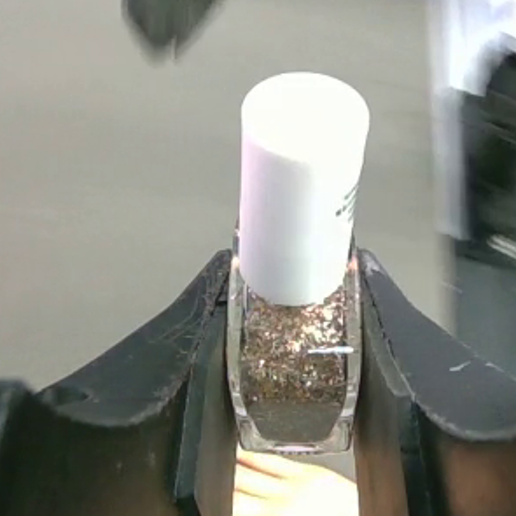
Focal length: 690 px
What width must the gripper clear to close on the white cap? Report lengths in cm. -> 1.4cm
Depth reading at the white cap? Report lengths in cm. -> 8.1cm
